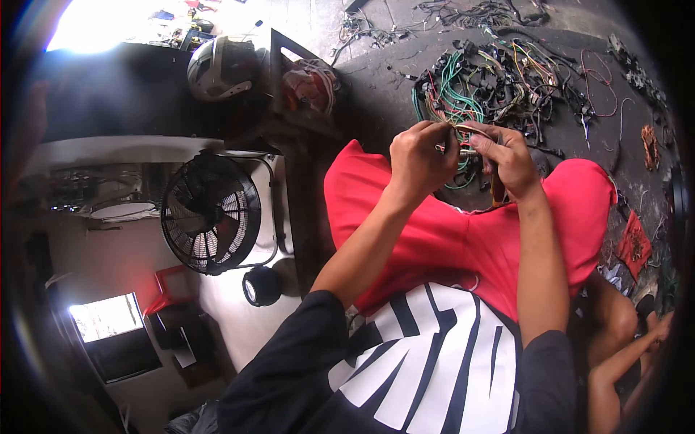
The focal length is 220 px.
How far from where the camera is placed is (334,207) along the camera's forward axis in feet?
1.45

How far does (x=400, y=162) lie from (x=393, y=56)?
888mm

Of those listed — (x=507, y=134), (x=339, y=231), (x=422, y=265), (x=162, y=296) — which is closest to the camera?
(x=507, y=134)

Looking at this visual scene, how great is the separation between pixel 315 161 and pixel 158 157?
820 mm

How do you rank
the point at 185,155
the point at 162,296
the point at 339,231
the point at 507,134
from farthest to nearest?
the point at 162,296, the point at 185,155, the point at 339,231, the point at 507,134

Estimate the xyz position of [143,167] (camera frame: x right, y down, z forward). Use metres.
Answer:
(-1.149, -0.288, 0.858)

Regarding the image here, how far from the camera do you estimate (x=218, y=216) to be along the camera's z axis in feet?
2.95

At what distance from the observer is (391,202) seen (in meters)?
0.29

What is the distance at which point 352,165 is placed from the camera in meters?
0.44

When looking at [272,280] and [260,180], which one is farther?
[260,180]

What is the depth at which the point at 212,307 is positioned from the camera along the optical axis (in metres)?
1.86

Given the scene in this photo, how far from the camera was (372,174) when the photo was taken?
16.74 inches

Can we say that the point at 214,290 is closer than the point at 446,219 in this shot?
No

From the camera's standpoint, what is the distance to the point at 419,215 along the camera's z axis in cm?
39.5

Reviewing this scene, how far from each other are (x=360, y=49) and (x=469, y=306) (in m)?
1.75

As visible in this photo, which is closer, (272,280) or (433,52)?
(433,52)

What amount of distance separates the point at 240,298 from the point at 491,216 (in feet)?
5.75

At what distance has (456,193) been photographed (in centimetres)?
77.4

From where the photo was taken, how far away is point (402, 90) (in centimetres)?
82.8

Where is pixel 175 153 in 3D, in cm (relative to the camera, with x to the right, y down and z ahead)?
(-82.3, -31.3, 81.7)

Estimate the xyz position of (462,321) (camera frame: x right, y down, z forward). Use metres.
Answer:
(0.174, 0.154, 0.275)

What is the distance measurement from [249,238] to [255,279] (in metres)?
0.23

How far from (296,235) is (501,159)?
1022 millimetres
